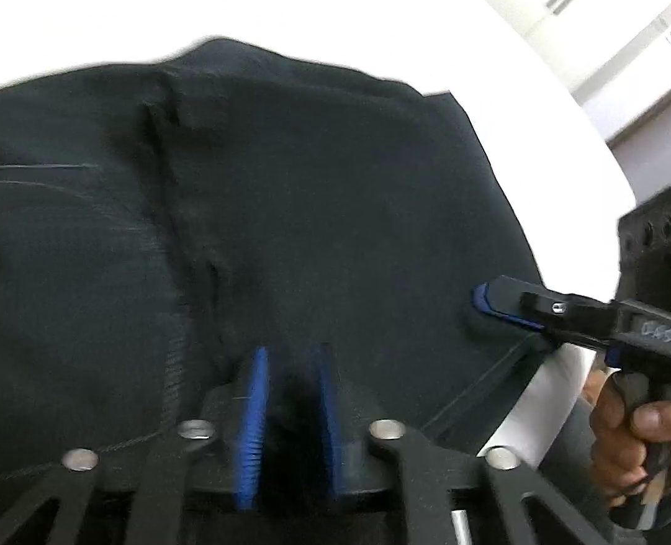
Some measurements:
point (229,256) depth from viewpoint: 12.9 centimetres.
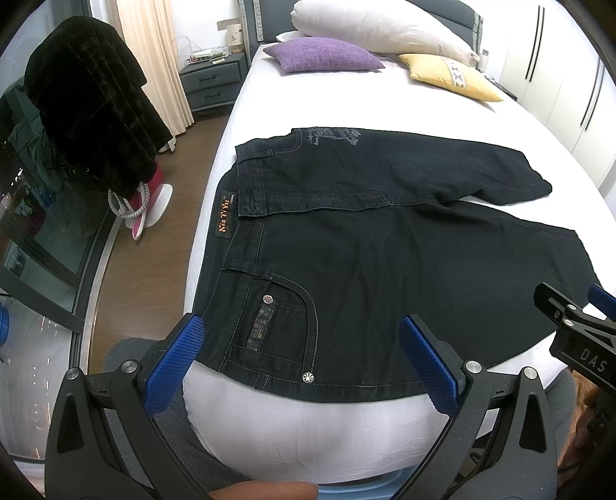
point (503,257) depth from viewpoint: 28.3 centimetres.
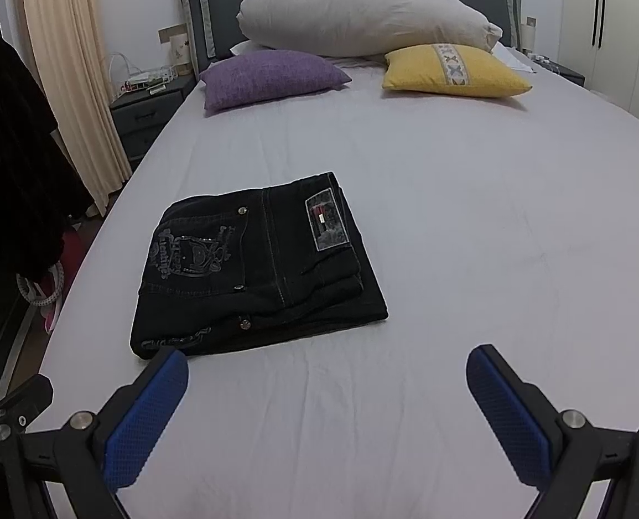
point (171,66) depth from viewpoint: 160.6 centimetres.
